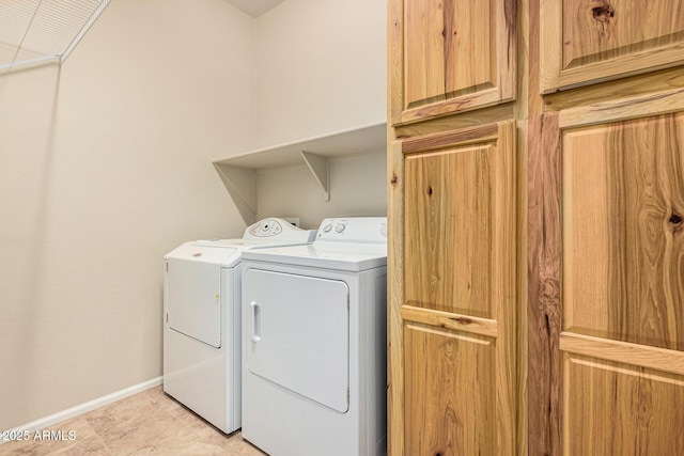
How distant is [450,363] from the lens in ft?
3.55

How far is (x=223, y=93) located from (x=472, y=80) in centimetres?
223

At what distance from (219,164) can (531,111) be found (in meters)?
2.29

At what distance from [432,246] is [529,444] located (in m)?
0.62

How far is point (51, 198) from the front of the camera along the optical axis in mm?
1865

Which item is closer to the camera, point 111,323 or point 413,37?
point 413,37

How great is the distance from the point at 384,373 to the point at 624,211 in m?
1.00

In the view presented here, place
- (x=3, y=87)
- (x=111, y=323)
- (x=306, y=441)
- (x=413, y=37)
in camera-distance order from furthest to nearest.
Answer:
1. (x=111, y=323)
2. (x=3, y=87)
3. (x=306, y=441)
4. (x=413, y=37)

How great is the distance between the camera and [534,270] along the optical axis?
3.07ft

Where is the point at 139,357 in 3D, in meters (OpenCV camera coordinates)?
(-1.34, 0.85, 2.21)

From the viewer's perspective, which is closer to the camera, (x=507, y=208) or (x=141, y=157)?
(x=507, y=208)

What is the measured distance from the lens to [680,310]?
753 millimetres

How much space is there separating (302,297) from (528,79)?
1.11 m

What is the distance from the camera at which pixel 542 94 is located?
927 mm

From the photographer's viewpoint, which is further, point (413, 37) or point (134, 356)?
point (134, 356)

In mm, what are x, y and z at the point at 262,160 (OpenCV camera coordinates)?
(-614, -519, 2576)

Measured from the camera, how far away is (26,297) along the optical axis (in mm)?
1788

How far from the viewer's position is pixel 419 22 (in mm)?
1137

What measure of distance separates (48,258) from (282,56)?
84.6 inches

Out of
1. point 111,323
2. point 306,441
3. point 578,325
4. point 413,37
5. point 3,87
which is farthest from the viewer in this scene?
point 111,323

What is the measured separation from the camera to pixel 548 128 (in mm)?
911

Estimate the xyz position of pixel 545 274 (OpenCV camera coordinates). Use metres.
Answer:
(0.56, 0.13, 0.92)

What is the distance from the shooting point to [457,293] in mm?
1069
